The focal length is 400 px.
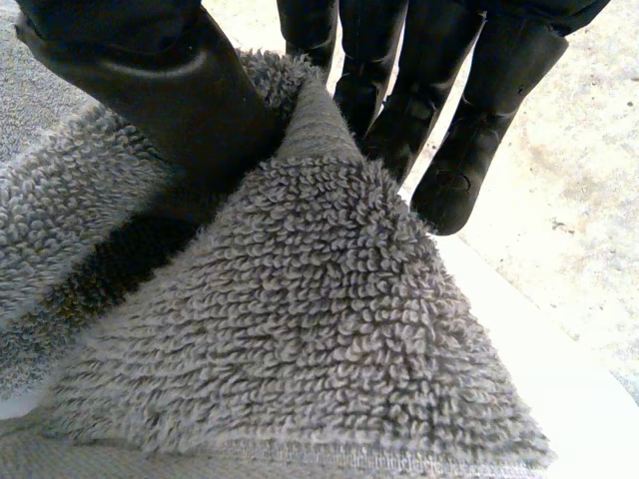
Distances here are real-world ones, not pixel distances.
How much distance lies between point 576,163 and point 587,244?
4.40 inches

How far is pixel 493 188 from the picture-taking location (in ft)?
1.842

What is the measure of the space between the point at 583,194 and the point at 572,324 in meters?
0.189

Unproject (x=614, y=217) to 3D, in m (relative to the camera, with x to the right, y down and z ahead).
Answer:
(0.385, -0.025, 0.503)

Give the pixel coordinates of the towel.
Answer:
(301,340)

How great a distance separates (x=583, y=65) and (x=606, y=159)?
12.0 cm

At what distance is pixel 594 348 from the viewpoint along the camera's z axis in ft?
1.815

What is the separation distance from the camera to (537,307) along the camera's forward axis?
1.874ft

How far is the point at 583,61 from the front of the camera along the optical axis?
1.563 feet

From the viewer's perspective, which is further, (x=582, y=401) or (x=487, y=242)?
(x=487, y=242)

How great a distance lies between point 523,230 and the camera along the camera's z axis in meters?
0.557

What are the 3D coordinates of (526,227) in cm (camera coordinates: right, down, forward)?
(29.8, -1.3, 55.4)

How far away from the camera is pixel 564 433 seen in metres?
0.372

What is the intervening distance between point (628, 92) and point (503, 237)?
0.226 meters

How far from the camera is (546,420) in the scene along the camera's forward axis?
14.76 inches

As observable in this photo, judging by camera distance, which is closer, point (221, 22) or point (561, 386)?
point (561, 386)

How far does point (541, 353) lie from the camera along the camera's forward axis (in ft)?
1.580
